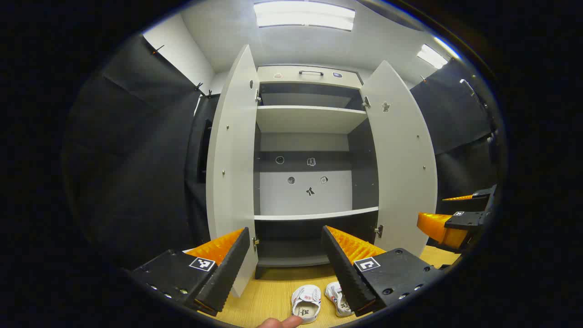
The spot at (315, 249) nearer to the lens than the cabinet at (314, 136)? yes
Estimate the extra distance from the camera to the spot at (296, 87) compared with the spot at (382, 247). 22.5 centimetres
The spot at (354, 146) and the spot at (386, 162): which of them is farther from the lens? the spot at (354, 146)
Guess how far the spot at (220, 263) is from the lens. 7.0 centimetres
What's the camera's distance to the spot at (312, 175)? 72.6 centimetres
